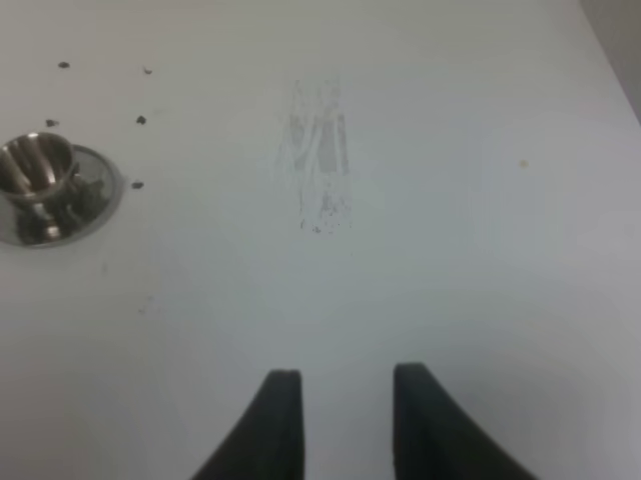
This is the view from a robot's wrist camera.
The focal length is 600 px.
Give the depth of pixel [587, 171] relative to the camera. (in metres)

0.461

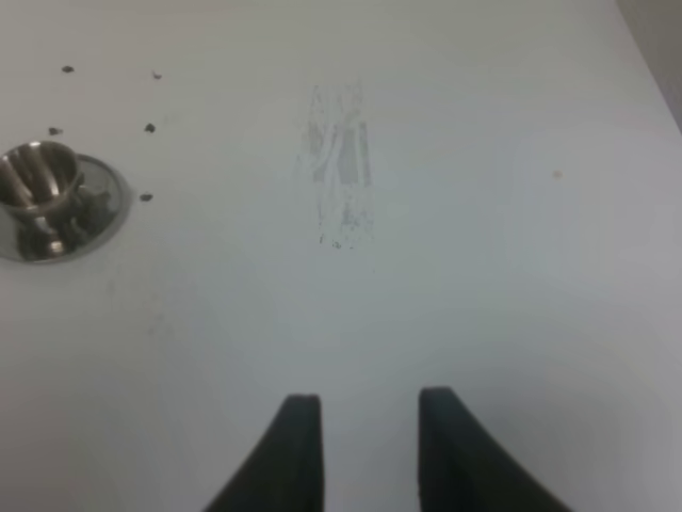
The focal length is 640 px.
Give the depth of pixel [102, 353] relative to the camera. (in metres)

0.386

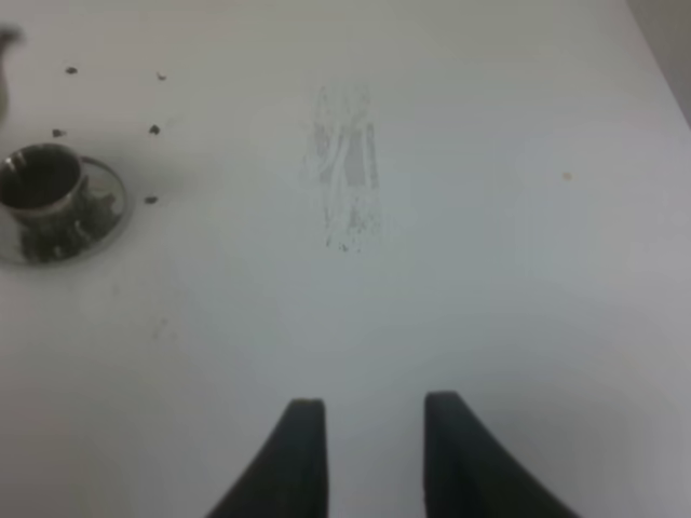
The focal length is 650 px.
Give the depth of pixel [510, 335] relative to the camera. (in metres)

0.391

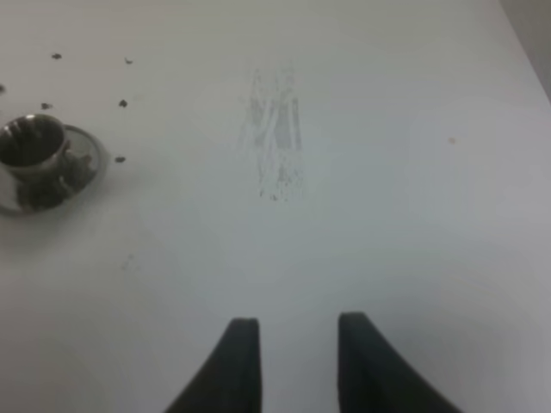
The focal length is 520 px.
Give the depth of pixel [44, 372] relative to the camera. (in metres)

0.092

